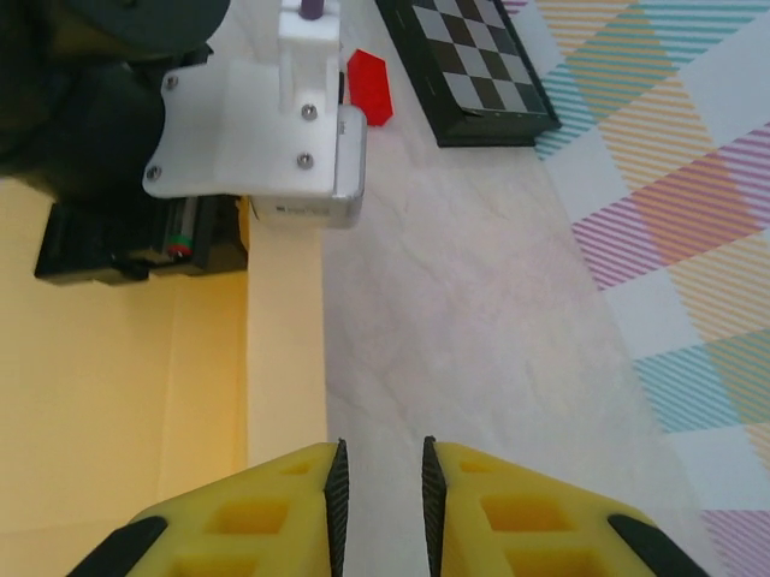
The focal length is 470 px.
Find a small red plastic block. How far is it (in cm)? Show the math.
Position in the image: (367, 71)
Edge pixels: (363, 51), (375, 125)
Size in pixels = sqrt((375 - 363)**2 + (125 - 51)**2) = 75 px
Physical size ~ 6.9 cm
Depth = focal length * physical size / size in pixels = 470 * 6.9 / 75 = 43.2 cm
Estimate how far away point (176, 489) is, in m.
0.25
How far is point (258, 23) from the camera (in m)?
0.40
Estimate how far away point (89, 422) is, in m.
0.24
